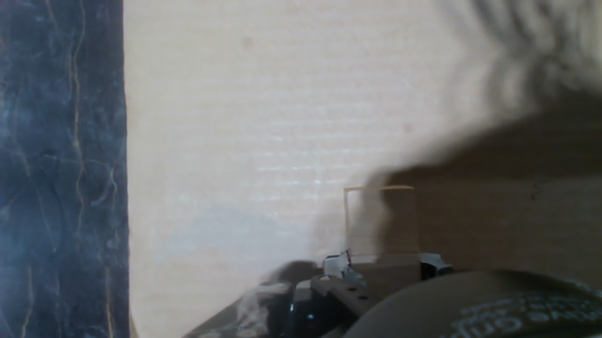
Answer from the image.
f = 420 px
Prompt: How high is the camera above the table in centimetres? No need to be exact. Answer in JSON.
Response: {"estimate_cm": 23}

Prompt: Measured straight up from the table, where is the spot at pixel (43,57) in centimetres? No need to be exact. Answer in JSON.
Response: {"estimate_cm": 0}

